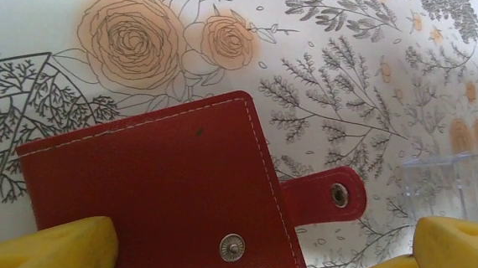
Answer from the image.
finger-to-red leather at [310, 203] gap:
2 inches
